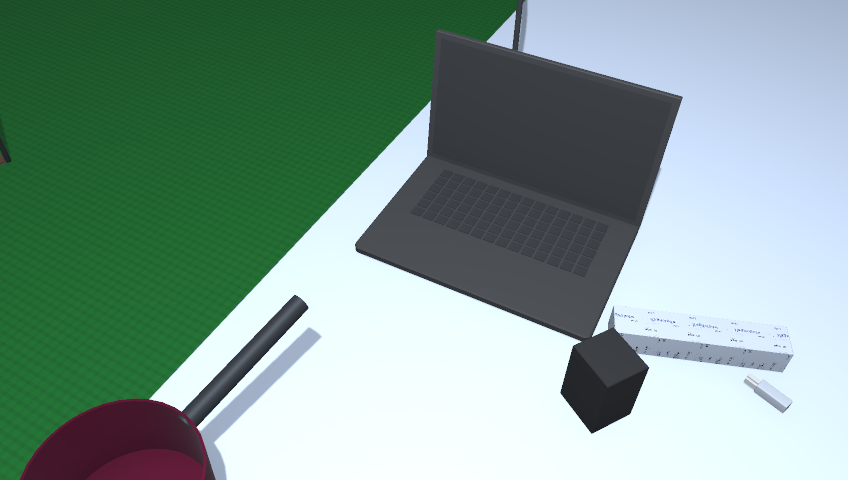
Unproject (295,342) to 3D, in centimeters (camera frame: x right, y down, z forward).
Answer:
(-16.0, 12.7, 91.3)

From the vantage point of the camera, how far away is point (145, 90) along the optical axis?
269.7cm

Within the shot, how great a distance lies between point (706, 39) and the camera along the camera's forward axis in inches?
57.14

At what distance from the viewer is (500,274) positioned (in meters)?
0.98

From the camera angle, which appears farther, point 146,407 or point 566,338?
point 566,338

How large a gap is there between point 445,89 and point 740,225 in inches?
18.73

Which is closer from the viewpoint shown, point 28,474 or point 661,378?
point 28,474

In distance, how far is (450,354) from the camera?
2.970 feet

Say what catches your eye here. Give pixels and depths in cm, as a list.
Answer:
- plug (769,393): 85.8 cm
- laptop (526,183): 110.1 cm

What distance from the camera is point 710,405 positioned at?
0.86m

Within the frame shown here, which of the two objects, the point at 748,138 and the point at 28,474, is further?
the point at 748,138

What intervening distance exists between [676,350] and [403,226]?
15.71 inches

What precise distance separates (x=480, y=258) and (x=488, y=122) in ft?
0.68

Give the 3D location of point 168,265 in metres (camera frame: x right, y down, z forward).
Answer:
(-0.726, 0.072, 2.091)

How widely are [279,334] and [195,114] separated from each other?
2004mm

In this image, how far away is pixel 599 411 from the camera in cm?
79.8

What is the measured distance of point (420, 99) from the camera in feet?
8.83

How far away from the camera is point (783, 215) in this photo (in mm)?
1095
